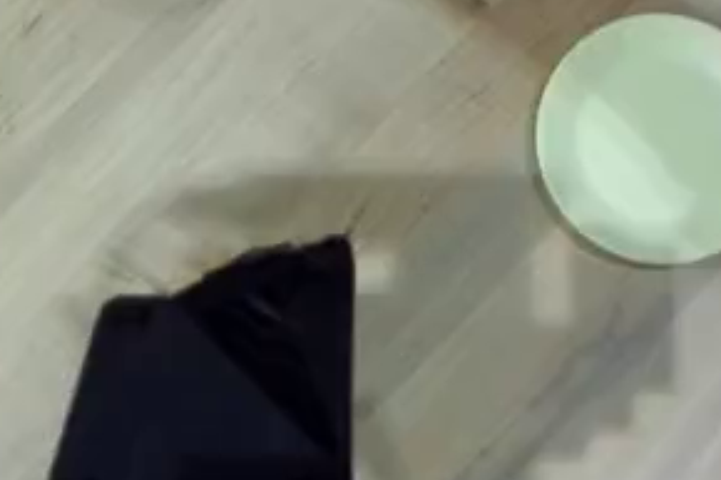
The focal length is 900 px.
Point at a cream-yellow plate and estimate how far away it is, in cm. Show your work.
Position in the image: (662, 113)
Edge pixels: (661, 16), (661, 262)
Apparent size = 262 − 16 = 246 px
Real size ≈ 11.3 cm
Distance from the camera = focal length × real size ÷ apparent size = 900 × 11.3 ÷ 246 = 41.3 cm
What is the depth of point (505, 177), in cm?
41.6
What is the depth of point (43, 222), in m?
0.411
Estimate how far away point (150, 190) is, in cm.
41.3
